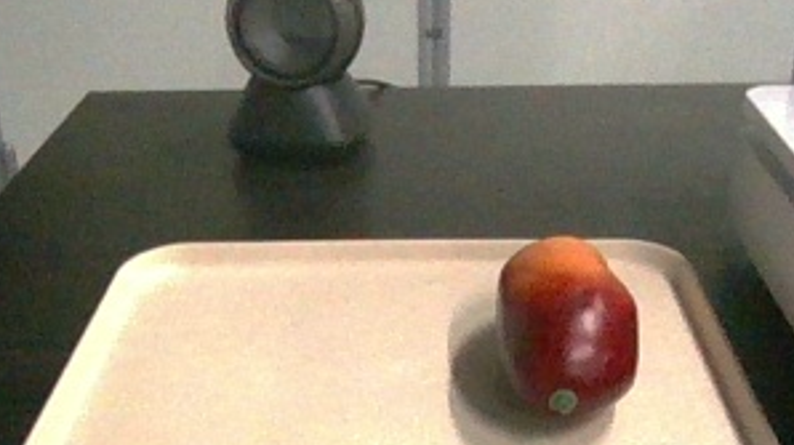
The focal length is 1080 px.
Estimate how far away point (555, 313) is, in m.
0.44
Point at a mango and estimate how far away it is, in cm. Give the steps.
Position in the image: (566, 323)
Opposite edges: (499, 327), (638, 327)
Size in pixels = 638 - 499 = 139 px
Real size ≈ 5.7 cm
Distance = focal length × real size / size in pixels = 1080 × 5.7 / 139 = 44.3 cm
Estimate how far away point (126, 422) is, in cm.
46.7
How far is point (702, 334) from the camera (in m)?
0.52
